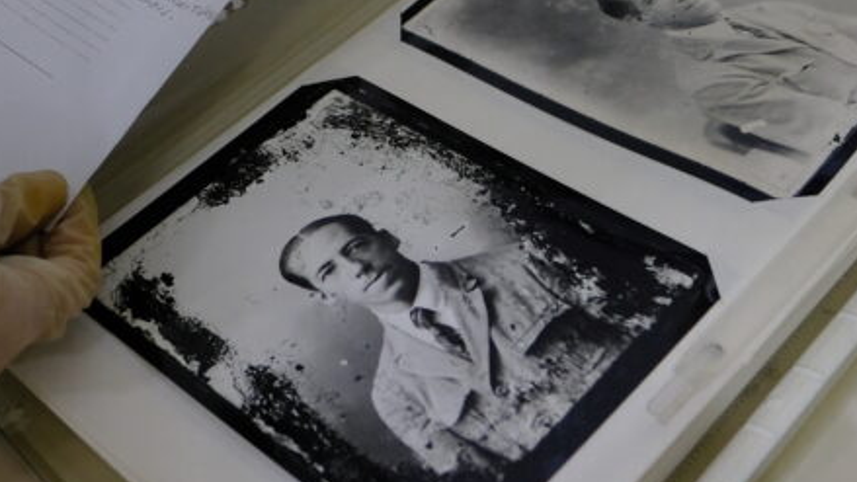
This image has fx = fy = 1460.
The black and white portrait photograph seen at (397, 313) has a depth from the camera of 53.1 centimeters.
